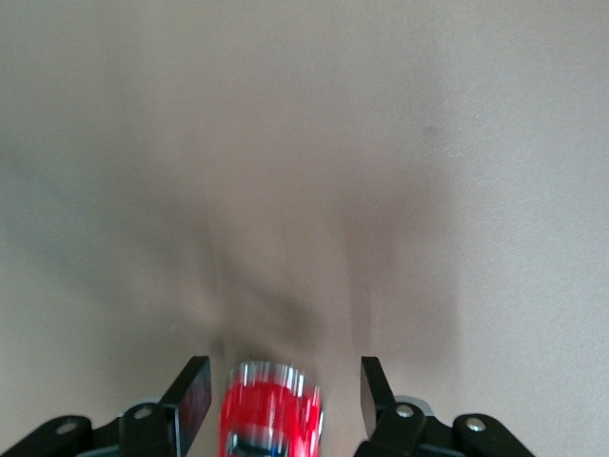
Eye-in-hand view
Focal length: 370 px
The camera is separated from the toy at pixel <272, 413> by 16.0 cm.
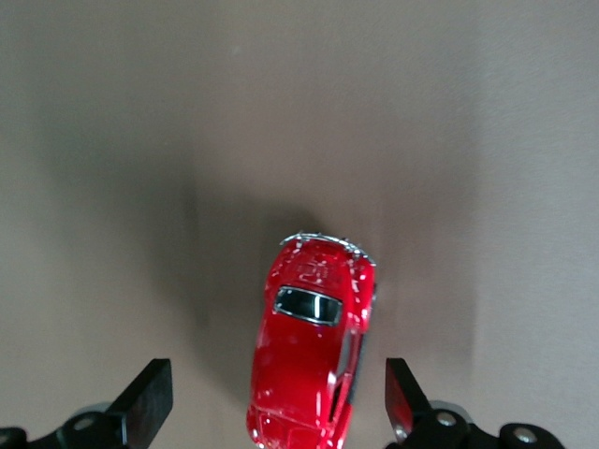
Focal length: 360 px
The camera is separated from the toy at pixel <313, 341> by 13.0 cm.
